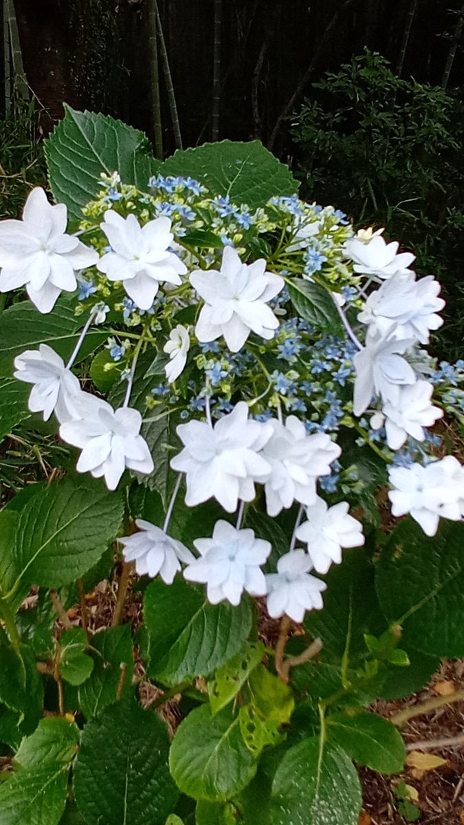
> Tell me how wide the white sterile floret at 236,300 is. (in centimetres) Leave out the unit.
4.3
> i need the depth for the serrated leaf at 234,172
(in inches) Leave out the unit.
23.5
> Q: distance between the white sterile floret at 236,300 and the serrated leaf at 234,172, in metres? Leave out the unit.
0.173
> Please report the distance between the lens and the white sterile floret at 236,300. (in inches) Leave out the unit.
17.7
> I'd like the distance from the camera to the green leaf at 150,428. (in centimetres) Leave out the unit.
50.4
